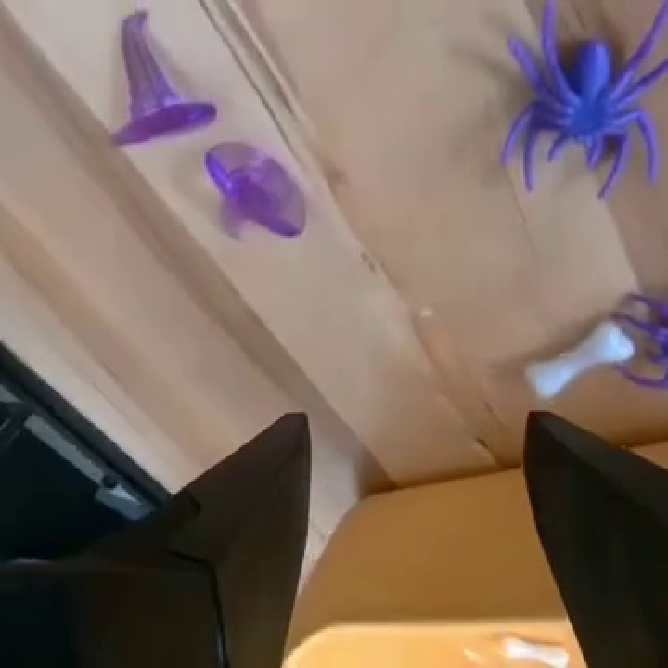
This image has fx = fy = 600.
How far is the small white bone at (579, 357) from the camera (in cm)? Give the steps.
Real size ≈ 2.5 cm
Edge pixels: (529, 383), (626, 335)
Apparent size = sqrt((626 - 529)^2 + (383 - 335)^2) = 108 px
Distance = focal length * real size / apparent size = 600 * 2.5 / 108 = 13.9 cm
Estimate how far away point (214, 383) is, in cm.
17.9
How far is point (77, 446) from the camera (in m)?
0.223
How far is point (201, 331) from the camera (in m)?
0.165
